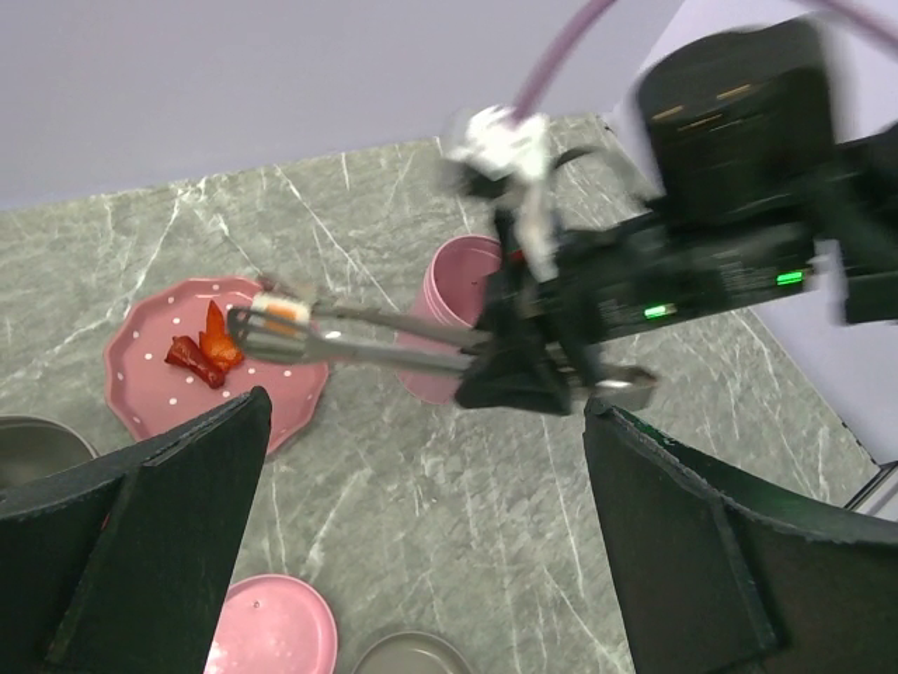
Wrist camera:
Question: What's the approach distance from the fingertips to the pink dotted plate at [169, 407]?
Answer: 18.3 centimeters

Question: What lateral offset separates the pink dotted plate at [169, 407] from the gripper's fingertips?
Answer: left 24.8 centimeters

